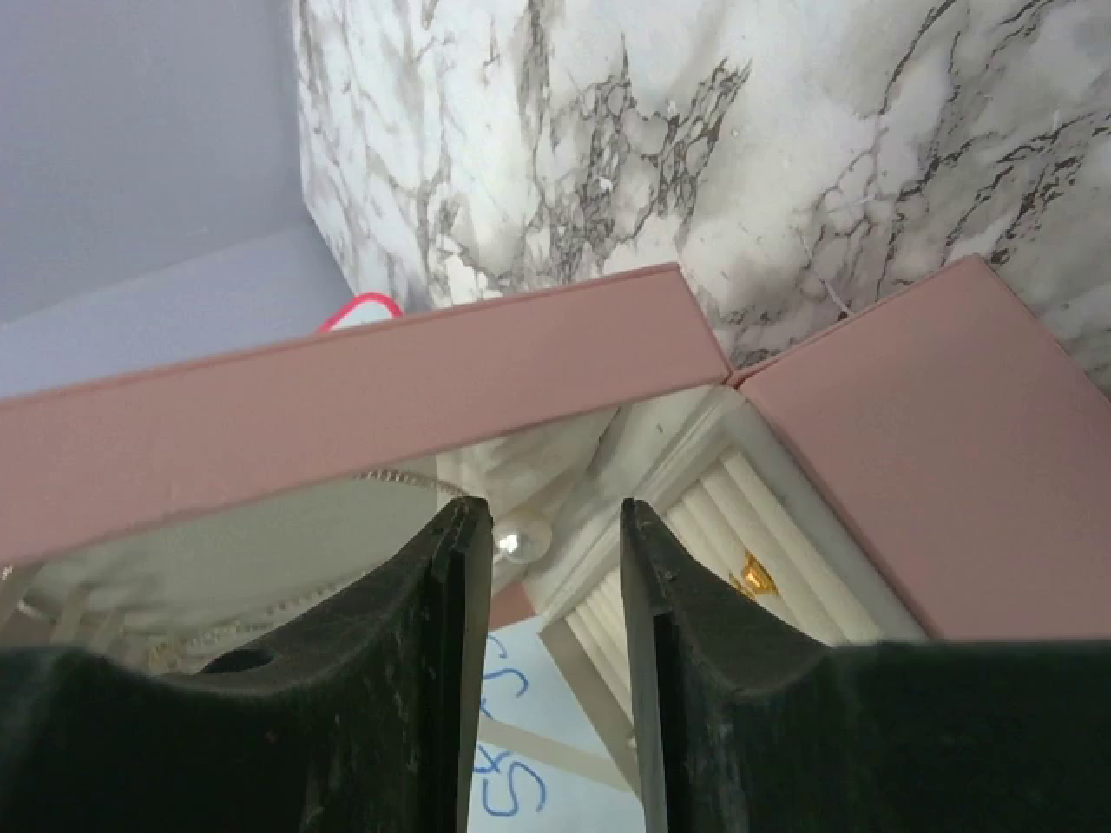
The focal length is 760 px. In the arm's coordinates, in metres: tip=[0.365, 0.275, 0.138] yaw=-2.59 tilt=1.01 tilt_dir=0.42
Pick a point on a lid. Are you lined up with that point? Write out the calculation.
Lid: at (1038, 537)
Going straight down, the gripper lands at: (707, 440)
Error right in the picture ≈ 0.055 m
Error up in the picture ≈ -0.003 m
Picture right, in the arm's axes = (cos(yaw), sin(yaw)) = (cos(-2.59), sin(-2.59)) = (-0.852, -0.524)
Picture up, in the arm's axes = (-sin(yaw), cos(yaw)) = (0.524, -0.852)
Move = error right × picture right + error up × picture up = 0.055 × (-0.852, -0.524) + (-0.003) × (0.524, -0.852) = (-0.048, -0.026) m
New position = tip + move = (0.365, 0.275) + (-0.048, -0.026) = (0.317, 0.249) m
Length of the move = √((-0.048)² + (-0.026)²) = 0.055 m
Lined up (within 0.02 m)? 0.055 ≥ 0.02, so no
